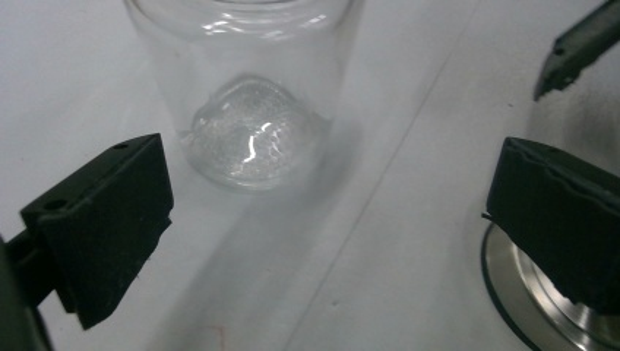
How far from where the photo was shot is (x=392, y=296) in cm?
13.1

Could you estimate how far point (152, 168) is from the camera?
7.1 centimetres

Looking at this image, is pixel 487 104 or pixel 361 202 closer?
pixel 361 202

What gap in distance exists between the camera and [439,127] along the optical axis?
181mm

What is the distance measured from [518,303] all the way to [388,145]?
0.297ft

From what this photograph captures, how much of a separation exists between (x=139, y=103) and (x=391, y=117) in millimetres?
137

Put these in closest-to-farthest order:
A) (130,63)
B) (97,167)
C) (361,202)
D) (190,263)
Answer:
(97,167), (190,263), (361,202), (130,63)

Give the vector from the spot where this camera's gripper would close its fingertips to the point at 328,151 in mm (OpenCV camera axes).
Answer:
(5, -8, 56)

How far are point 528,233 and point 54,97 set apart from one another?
0.686 feet

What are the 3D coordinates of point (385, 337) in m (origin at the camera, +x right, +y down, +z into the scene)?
(0.029, 0.063, 0.122)

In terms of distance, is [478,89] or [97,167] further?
[478,89]

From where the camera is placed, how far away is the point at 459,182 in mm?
163

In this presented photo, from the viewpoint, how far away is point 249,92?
178 millimetres

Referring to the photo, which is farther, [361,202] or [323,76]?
[323,76]

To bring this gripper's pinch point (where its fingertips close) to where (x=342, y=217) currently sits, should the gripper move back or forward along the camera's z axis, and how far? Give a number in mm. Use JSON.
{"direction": "forward", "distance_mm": 38}

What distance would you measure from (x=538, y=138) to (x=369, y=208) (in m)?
0.119

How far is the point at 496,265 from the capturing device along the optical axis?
5.26 inches

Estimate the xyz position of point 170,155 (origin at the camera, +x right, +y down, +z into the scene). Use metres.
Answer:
(-0.067, -0.010, 0.153)

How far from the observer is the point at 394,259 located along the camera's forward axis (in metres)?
0.139

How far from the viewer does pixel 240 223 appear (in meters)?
0.139

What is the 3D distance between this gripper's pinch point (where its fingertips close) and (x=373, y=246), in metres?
0.054

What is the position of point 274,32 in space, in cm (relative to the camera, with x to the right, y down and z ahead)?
(-2.4, -9.3, 20.7)

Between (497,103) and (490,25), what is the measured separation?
0.084 metres

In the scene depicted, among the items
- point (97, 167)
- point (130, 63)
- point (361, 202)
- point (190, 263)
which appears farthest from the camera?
point (130, 63)

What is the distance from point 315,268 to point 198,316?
0.049 metres

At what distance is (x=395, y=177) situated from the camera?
0.160 meters

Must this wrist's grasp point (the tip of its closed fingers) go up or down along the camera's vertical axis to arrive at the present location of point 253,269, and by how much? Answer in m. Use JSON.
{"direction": "down", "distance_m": 0.043}
